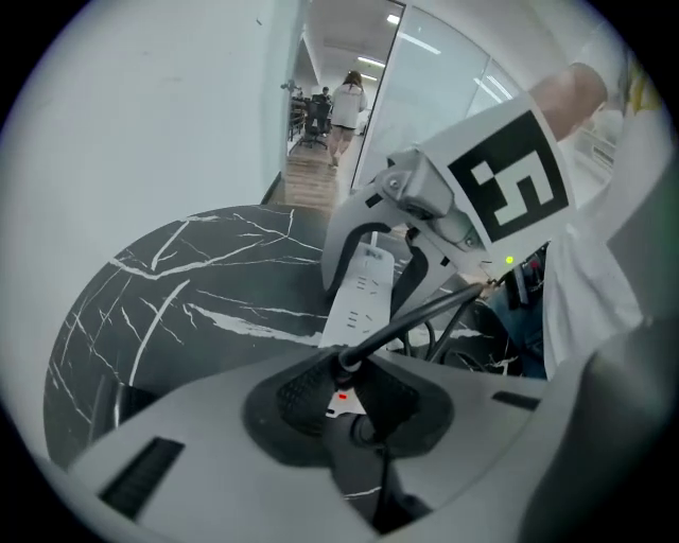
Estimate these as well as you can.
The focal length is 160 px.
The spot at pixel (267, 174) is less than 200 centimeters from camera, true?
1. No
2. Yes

2

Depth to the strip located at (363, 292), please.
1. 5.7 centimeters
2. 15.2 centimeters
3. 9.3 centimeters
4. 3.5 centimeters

2

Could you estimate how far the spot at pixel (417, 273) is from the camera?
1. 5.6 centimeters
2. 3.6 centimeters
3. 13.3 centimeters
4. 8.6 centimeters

3

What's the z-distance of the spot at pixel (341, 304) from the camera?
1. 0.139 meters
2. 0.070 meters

1

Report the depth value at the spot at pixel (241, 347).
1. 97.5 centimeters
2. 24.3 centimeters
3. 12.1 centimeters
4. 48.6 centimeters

3

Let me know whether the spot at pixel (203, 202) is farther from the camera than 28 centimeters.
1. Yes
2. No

1

